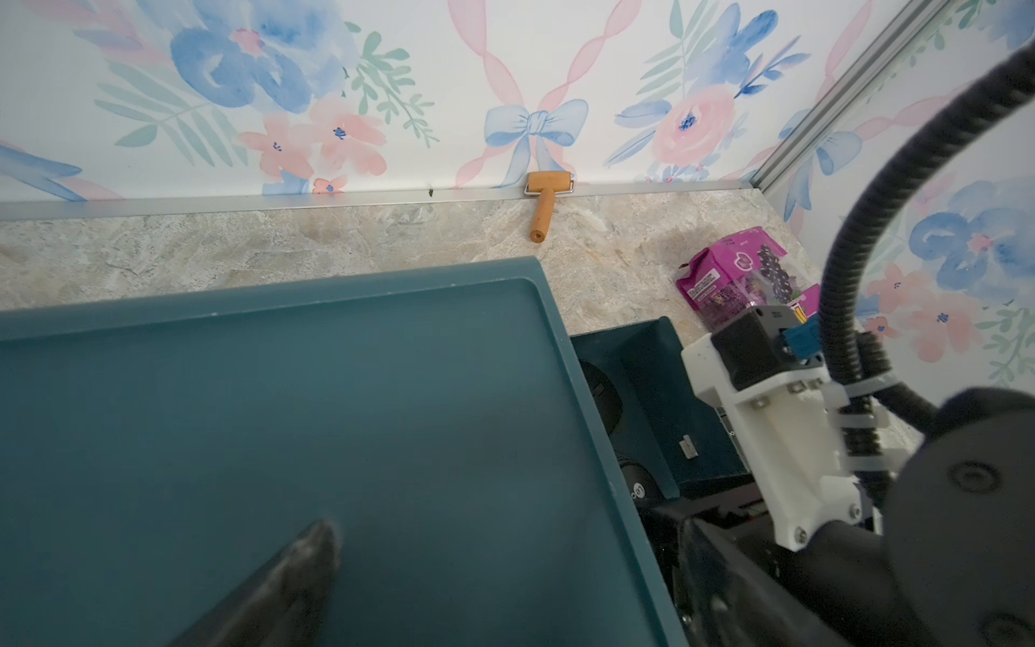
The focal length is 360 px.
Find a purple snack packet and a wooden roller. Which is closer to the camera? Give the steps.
Purple snack packet: pixel (742, 275), depth ~ 43.8 cm
Wooden roller: pixel (547, 183), depth ~ 50.7 cm
Compare the depths: 43.8 < 50.7
Closer: purple snack packet
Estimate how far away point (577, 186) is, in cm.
54.2
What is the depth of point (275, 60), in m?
0.332
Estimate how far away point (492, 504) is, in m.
0.111
